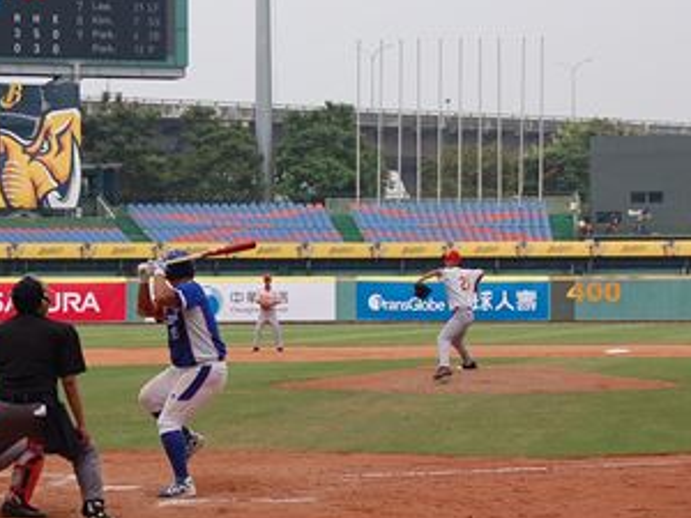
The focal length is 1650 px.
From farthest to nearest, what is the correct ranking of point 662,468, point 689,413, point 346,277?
1. point 346,277
2. point 689,413
3. point 662,468

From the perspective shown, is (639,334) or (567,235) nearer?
(639,334)

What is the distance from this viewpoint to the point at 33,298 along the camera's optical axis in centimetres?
1150

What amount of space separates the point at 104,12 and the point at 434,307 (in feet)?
53.2

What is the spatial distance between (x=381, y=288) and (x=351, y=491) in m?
47.2

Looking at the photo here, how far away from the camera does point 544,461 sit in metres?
16.6

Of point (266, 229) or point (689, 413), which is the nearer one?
point (689, 413)

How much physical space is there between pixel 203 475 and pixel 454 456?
10.5 ft

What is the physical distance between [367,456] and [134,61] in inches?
1809

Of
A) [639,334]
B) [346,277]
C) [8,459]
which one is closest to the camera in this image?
[8,459]

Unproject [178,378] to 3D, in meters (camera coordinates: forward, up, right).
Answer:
(13.43, -0.98, -1.36)

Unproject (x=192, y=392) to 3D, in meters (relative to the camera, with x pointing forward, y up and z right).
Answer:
(13.35, -1.08, -1.24)

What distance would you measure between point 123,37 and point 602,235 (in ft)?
87.0

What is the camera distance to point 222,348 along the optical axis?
44.3 feet

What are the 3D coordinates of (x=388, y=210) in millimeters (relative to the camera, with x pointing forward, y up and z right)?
(79254, 2295, 2004)

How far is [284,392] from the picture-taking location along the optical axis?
24.5 m

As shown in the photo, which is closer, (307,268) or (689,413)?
(689,413)

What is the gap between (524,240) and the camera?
244ft

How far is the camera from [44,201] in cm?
6426

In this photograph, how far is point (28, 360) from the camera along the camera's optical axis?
447 inches

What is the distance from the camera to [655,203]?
77.5 m

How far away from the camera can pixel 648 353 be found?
116 ft

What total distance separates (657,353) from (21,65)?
33.1 meters
